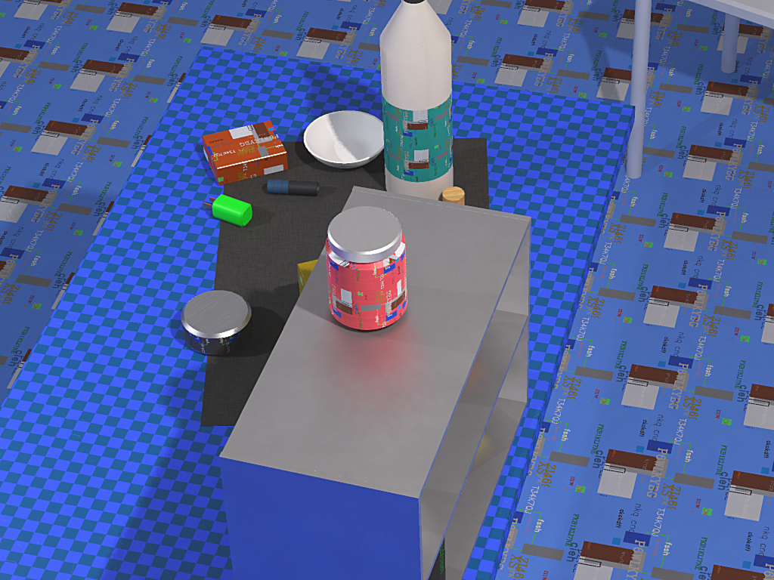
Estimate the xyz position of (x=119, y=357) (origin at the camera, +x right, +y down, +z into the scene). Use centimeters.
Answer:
(-32.2, 8.1, 264.2)

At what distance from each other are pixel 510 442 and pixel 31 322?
153.9 cm

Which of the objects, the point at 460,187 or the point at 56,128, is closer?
the point at 460,187

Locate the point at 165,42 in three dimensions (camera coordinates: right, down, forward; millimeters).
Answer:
(-448, -499, 4440)

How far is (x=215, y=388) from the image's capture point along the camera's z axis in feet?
8.522

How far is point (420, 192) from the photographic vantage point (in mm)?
2817

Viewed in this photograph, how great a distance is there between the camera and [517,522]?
3.462 m

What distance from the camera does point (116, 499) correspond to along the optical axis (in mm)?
2472

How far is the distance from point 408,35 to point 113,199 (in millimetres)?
1514

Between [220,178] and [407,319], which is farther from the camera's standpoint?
[220,178]

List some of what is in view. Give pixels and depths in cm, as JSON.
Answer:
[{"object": "jar", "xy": [366, 268], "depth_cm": 218.6}, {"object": "bowl", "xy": [345, 138], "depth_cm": 293.4}]

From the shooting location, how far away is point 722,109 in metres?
4.221

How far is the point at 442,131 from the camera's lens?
276.6 centimetres

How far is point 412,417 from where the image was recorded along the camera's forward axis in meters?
2.156

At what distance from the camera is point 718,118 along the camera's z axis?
420.2cm

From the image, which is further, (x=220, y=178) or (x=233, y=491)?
(x=220, y=178)

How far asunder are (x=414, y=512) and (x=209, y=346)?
602 mm

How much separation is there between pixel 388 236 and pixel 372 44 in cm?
226.5
